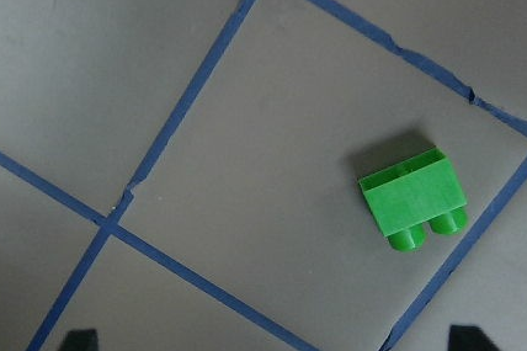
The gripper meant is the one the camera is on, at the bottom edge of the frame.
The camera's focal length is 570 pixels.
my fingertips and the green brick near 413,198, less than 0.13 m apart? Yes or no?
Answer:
No.
